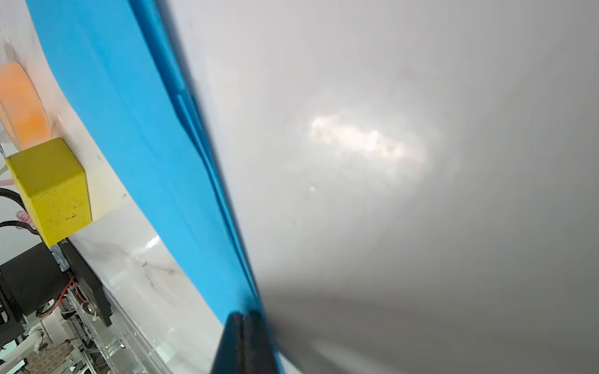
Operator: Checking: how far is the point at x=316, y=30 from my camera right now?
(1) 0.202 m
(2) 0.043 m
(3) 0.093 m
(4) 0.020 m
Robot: (2) 0.043 m
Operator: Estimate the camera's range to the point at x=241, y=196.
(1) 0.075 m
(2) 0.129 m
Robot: (1) 0.075 m
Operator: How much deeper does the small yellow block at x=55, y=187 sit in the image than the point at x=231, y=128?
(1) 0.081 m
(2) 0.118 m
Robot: (1) 0.081 m
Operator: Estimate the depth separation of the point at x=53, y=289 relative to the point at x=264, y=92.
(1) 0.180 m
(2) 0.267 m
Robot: (2) 0.267 m
